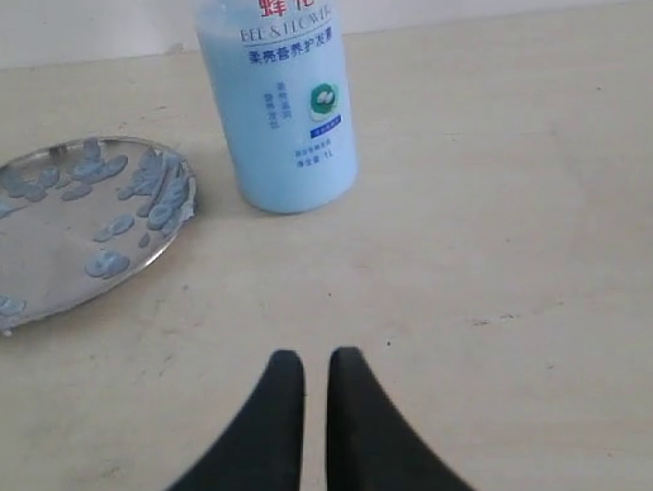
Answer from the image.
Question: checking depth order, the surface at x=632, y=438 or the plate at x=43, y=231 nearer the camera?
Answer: surface at x=632, y=438

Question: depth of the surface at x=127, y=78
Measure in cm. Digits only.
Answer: 64.1

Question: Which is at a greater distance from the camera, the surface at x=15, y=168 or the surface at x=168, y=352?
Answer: surface at x=15, y=168

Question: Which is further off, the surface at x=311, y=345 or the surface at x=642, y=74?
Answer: surface at x=642, y=74

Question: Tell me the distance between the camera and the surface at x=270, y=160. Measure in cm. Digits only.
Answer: 39.8

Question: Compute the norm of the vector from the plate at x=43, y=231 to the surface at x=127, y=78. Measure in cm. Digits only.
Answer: 25.1

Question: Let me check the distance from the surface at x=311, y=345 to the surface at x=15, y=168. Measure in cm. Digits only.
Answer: 31.6

